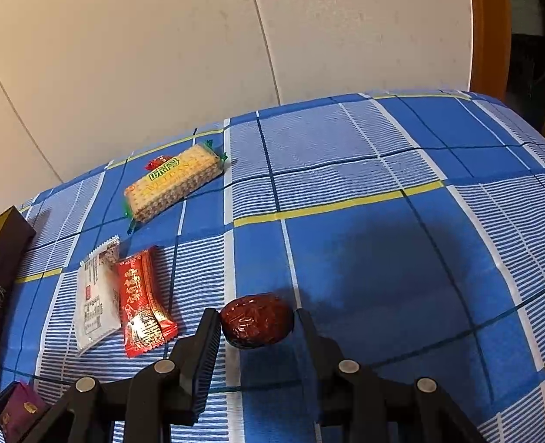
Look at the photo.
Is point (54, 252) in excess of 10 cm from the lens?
Yep.
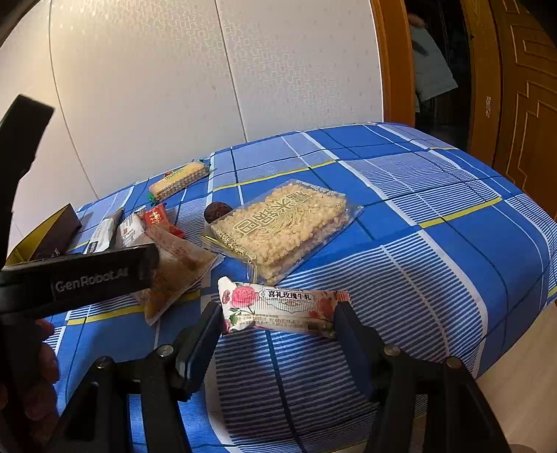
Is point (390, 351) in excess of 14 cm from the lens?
Nope.
